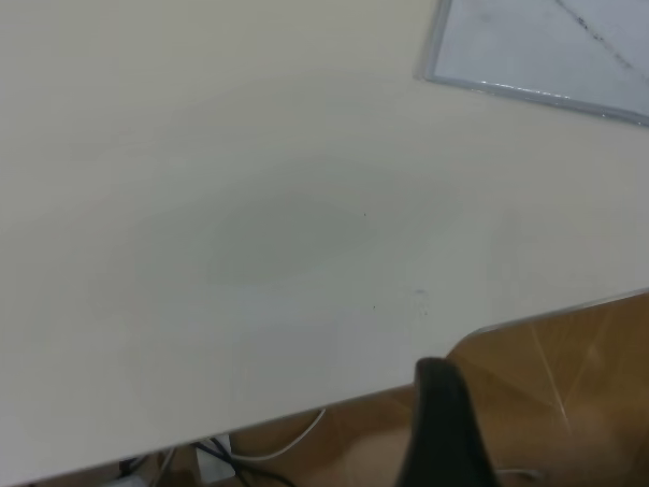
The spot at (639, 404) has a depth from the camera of 118.0 cm.
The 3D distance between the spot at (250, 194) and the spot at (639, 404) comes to 98.2 cm.
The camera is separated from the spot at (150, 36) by 53.8 cm.
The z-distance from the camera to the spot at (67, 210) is 49.1 cm.
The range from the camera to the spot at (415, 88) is 51.9 cm.
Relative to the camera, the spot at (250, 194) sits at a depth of 49.3 cm.
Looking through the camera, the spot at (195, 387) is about 44.8 cm away.
